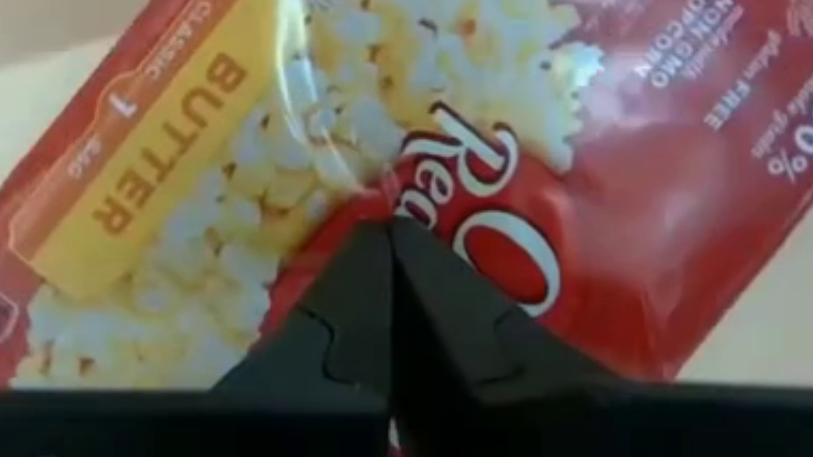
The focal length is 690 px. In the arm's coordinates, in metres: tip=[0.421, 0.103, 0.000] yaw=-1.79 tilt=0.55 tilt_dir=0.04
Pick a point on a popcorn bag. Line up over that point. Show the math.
Popcorn bag: pixel (434, 151)
Going straight down, the gripper lands at: (377, 250)
Offset right in the image ≈ 0.009 m
Offset up in the image ≈ 0.014 m
Image right, in the arm's axes = (cos(yaw), sin(yaw)) = (cos(-1.79), sin(-1.79)) = (-0.217, -0.976)
Image up, in the arm's axes = (-sin(yaw), cos(yaw)) = (0.976, -0.217)
Move = offset right × image right + offset up × image up = 0.009 × (-0.217, -0.976) + 0.014 × (0.976, -0.217) = (0.012, -0.012) m
New position = tip + move = (0.421, 0.103) + (0.012, -0.012) = (0.433, 0.091) m
Distance to move = √(0.012² + (-0.012)²) = 0.017 m
Lined up to begin with (within 0.02 m)? 0.017 < 0.02, so yes
